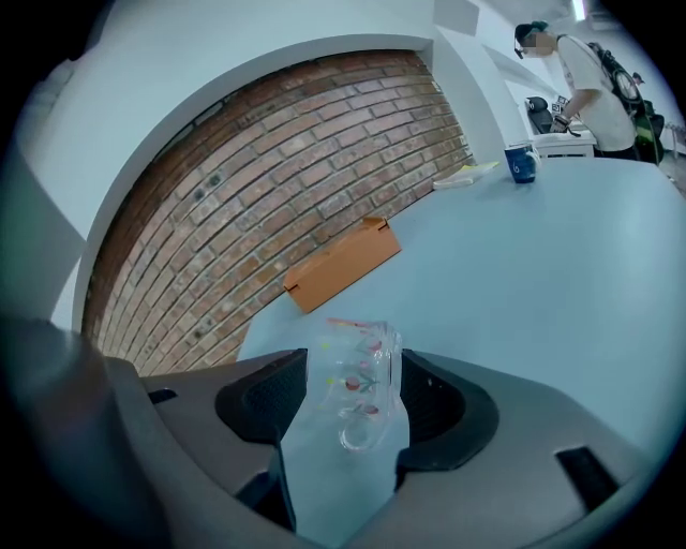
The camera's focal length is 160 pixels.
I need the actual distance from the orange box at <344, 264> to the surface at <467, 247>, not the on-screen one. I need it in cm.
About 21.9 cm
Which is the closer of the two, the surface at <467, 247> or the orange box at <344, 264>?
The surface at <467, 247>
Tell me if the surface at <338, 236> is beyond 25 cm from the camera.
Yes
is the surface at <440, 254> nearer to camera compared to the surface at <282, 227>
Yes
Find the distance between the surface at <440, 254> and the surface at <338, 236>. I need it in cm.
About 36.5 cm
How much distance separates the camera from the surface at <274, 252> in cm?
About 50.4 cm
